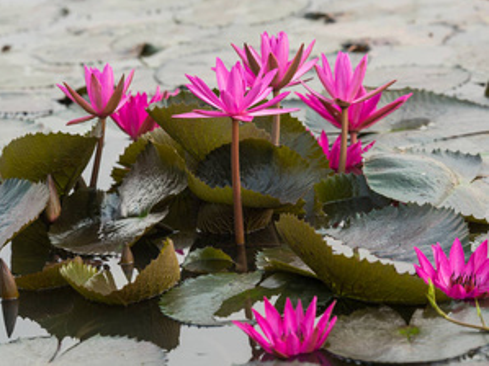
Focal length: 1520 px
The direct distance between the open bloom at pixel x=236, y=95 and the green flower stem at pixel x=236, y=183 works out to 0.5 feet.
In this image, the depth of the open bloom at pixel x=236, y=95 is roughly 6.4 feet.
